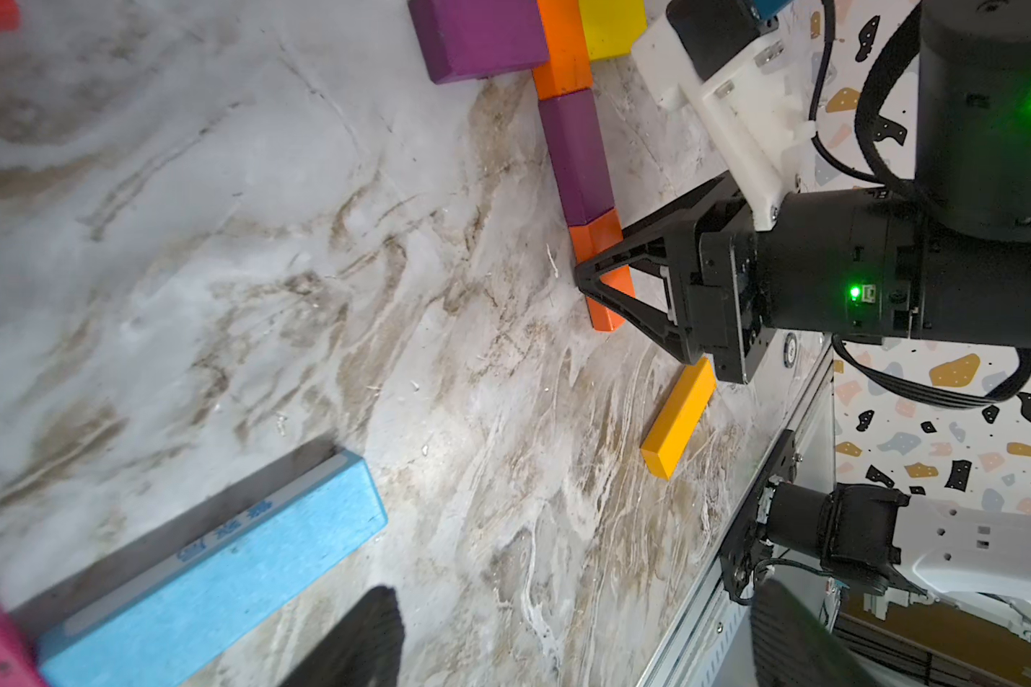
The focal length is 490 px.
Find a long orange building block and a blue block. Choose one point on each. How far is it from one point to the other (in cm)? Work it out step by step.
Long orange building block: pixel (564, 66), depth ≈ 23.6 cm
Blue block: pixel (135, 643), depth ≈ 12.9 cm
Difference across the image ≈ 22.7 cm
Depth difference = 23.6 - 12.9 = 10.7 cm
Total distance = √(difference across the image² + depth difference²) = √(22.7² + 10.7²) = 25.1 cm
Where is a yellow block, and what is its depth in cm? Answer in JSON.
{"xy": [612, 9], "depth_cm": 25.9}
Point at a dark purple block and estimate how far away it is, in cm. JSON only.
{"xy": [477, 27], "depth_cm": 19.5}
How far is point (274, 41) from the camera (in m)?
0.154
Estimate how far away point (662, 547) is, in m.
0.378
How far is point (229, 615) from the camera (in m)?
0.145
